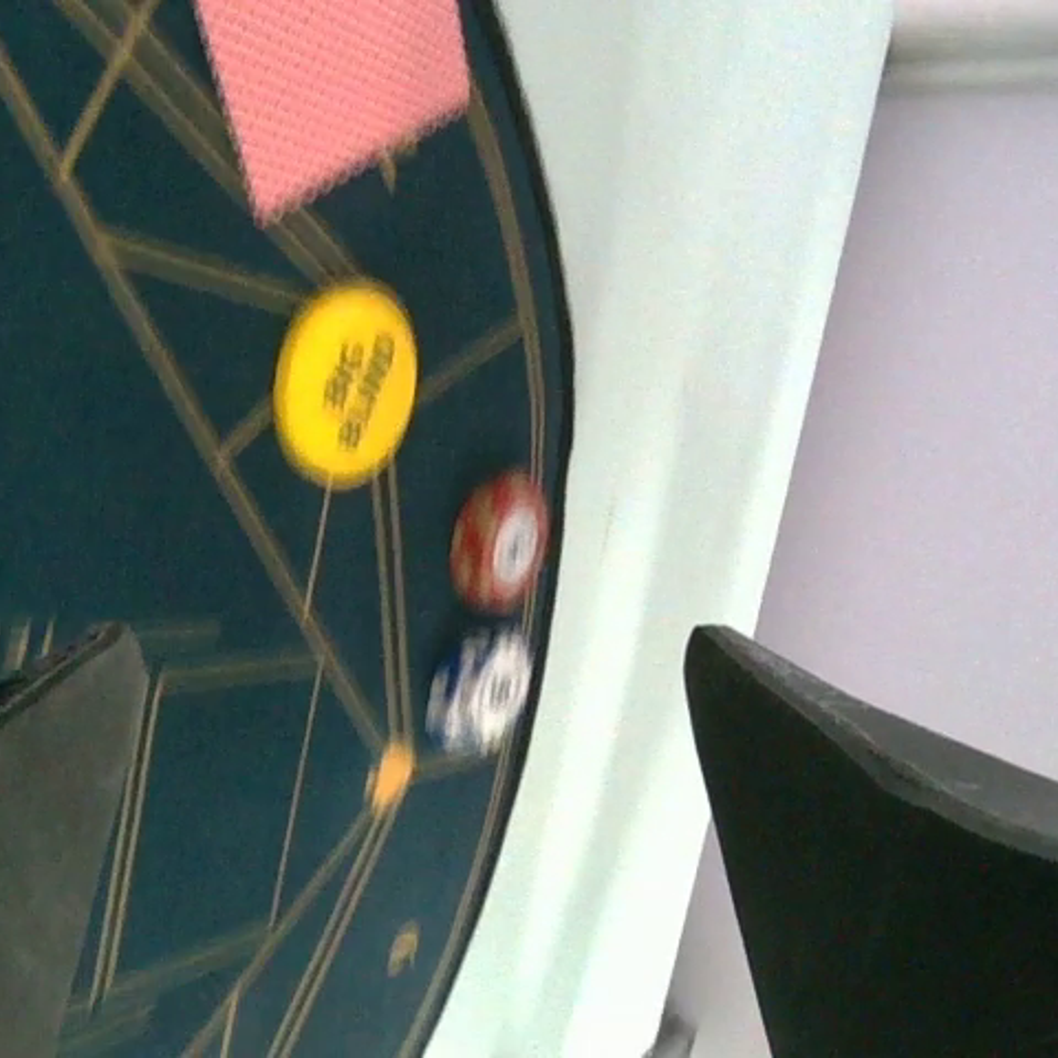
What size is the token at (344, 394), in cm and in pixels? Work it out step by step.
Physical size ≈ 5.5 cm
Edge pixels: (344, 285), (344, 488)
Apparent size = 488 - 285 = 203 px
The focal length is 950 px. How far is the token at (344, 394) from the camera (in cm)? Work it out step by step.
Distance from the camera = focal length · physical size / apparent size = 950 · 5.5 / 203 = 25.7 cm
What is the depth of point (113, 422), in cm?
20.9
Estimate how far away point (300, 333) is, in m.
0.242
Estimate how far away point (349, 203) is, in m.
0.247
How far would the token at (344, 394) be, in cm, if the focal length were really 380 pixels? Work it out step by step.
Distance from the camera = focal length · physical size / apparent size = 380 · 5.5 / 203 = 10.3 cm
